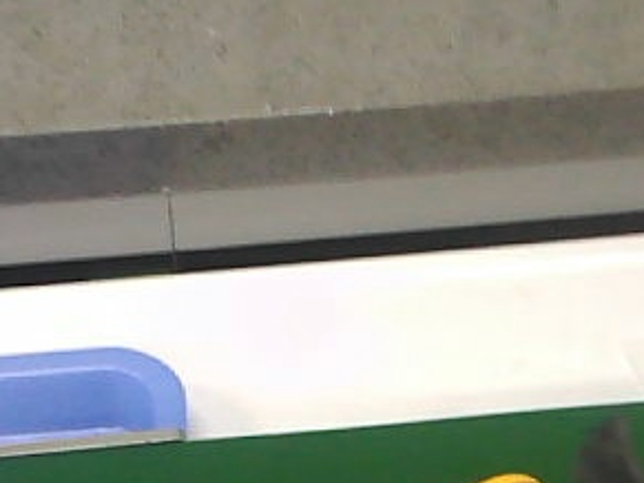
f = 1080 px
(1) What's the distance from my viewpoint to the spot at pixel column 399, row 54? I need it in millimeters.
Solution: 559
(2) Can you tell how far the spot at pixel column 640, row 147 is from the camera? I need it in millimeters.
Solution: 554
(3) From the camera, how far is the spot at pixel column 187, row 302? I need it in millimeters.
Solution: 554
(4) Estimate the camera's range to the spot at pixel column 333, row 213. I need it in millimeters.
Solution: 560
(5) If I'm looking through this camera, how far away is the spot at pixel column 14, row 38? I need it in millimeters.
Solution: 574
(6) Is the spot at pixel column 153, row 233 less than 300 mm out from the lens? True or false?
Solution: false
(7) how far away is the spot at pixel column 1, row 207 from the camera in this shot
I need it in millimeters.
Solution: 529
